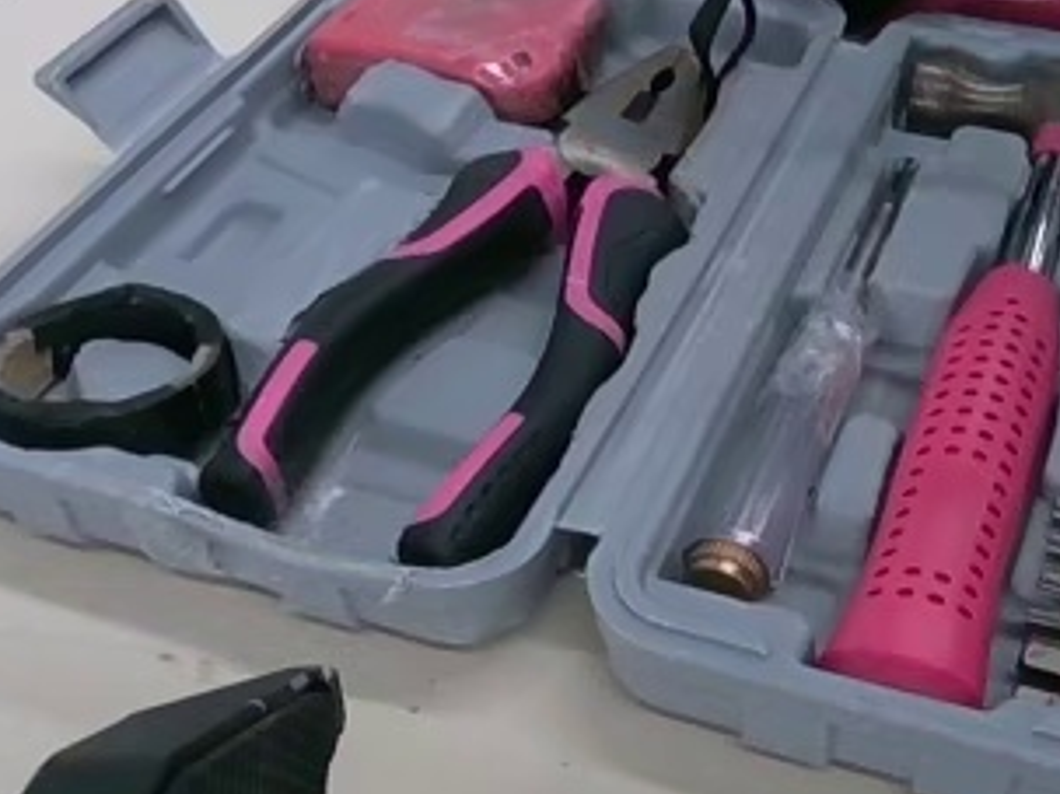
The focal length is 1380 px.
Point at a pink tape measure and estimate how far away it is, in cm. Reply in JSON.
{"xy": [453, 22], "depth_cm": 30.7}
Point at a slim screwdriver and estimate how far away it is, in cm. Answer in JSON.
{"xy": [806, 403], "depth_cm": 23.3}
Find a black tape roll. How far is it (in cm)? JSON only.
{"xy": [103, 358], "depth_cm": 24.5}
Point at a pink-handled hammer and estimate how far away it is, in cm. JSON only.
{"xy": [960, 456], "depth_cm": 22.0}
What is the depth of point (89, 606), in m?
0.23
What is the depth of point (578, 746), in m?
0.21
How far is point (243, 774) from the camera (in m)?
0.08
